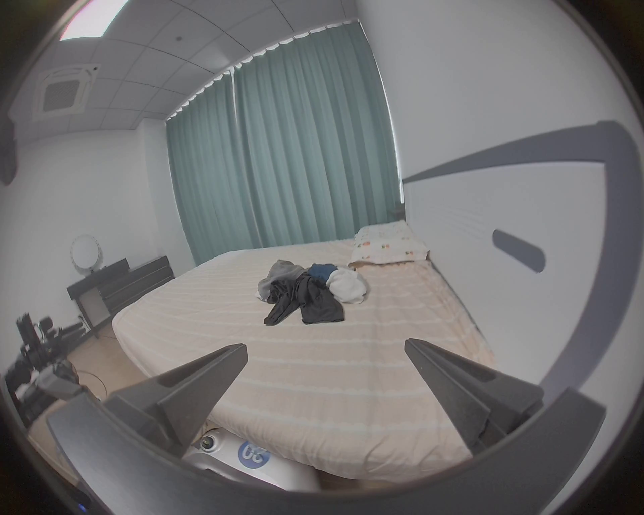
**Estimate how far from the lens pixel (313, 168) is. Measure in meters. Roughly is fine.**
around 1.62 m

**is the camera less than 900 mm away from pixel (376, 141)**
no

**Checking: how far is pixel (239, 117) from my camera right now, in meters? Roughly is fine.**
around 1.54 m

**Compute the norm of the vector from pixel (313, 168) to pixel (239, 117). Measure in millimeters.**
around 1125 mm

